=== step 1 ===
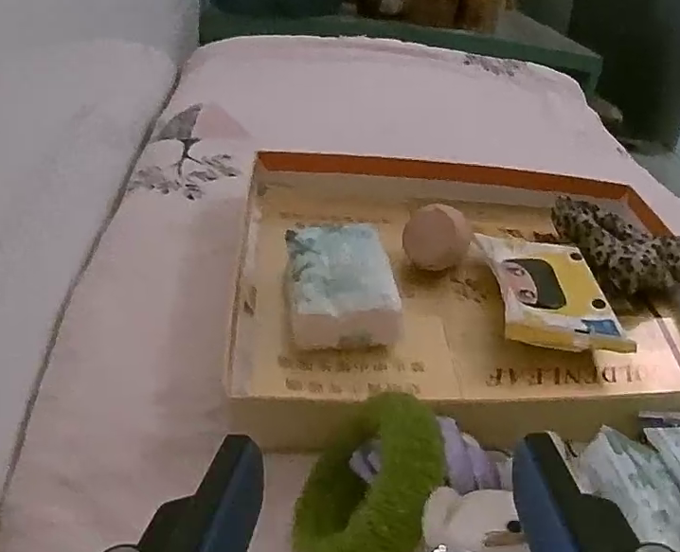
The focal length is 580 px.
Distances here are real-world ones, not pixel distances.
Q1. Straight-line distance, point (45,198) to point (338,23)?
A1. 827 mm

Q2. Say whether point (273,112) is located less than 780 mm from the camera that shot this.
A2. Yes

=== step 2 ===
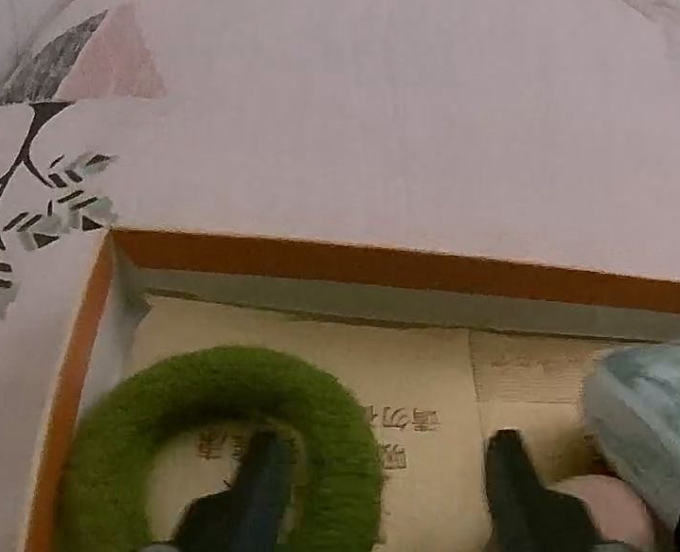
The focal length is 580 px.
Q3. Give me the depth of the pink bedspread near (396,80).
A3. 272 mm

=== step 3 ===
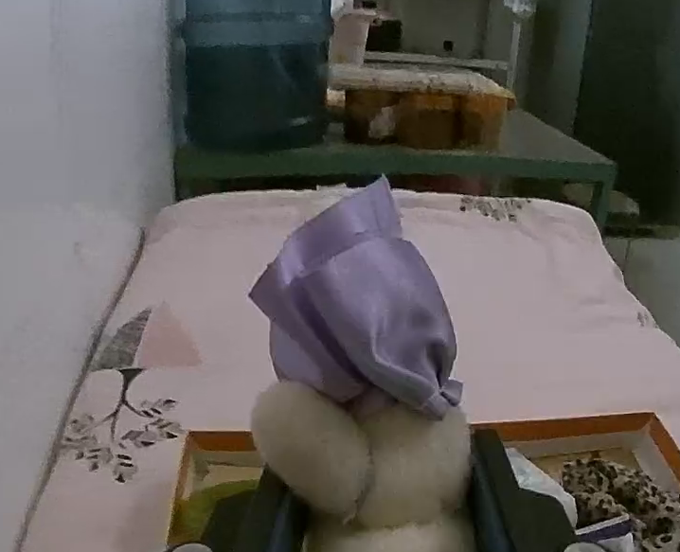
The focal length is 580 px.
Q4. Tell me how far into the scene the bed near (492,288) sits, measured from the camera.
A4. 539 mm

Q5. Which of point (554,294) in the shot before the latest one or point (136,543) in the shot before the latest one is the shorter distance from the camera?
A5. Point (136,543) in the shot before the latest one

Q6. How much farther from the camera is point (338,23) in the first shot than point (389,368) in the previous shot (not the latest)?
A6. 820 mm

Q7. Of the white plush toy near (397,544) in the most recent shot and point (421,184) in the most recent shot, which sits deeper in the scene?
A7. Point (421,184) in the most recent shot

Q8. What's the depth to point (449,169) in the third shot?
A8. 960 mm

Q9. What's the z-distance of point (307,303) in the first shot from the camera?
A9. 273 mm

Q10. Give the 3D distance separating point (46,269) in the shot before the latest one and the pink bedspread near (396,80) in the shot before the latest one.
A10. 183 mm

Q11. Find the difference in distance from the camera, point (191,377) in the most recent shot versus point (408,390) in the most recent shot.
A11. 313 mm

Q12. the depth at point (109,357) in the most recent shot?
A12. 432 mm

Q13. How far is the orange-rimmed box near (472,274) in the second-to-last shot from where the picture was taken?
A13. 159 mm

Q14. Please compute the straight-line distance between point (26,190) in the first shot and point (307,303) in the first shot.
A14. 153 mm

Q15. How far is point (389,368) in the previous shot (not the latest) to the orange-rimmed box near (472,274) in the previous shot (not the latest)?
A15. 36 mm

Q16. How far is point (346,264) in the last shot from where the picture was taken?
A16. 98 mm

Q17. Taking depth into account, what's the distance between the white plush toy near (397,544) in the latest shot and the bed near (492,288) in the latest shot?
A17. 470 mm

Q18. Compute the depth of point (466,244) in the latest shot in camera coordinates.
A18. 618 mm

